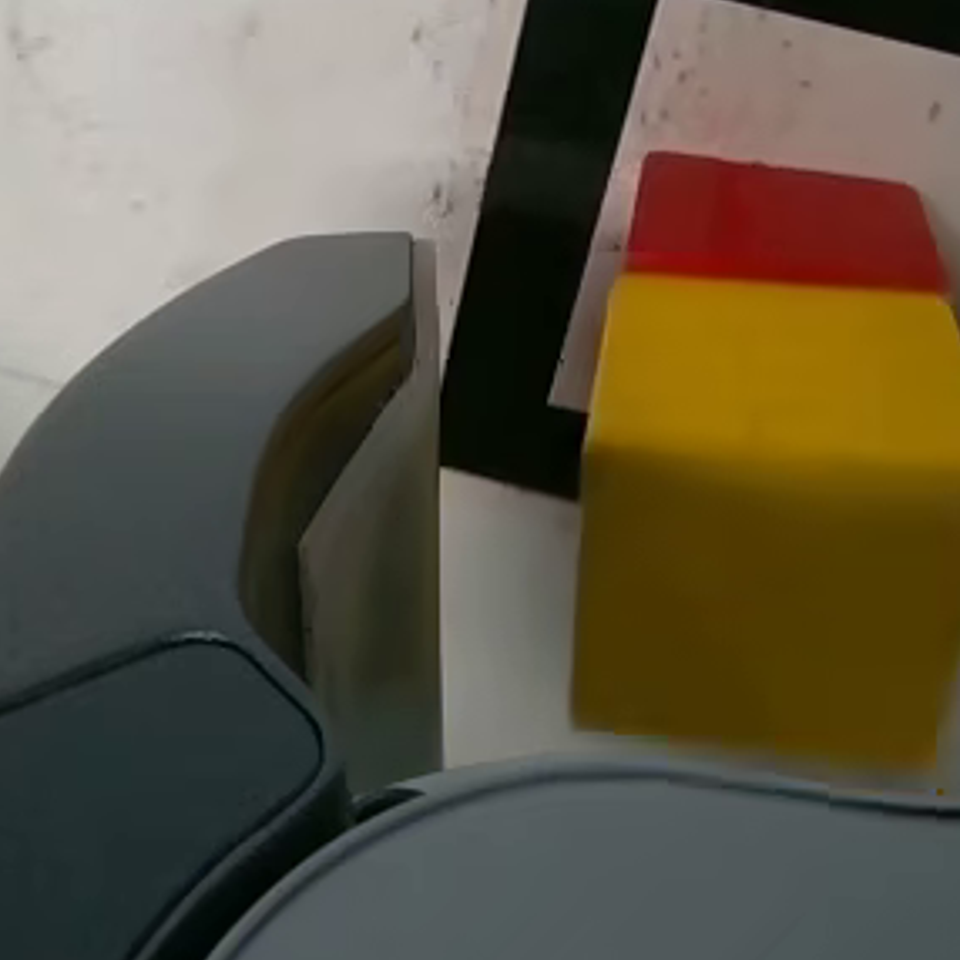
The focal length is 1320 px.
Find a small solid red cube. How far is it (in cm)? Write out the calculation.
Pixel: (716, 219)
Edge pixels: (636, 210), (930, 235)
Apparent size = √((930 - 636)² + (235 - 210)²) = 295 px
Physical size ≈ 3.9 cm
Distance = focal length · physical size / apparent size = 1320 · 3.9 / 295 = 17.5 cm
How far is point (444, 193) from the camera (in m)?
0.206
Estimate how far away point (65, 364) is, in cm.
23.6
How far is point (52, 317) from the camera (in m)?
0.232
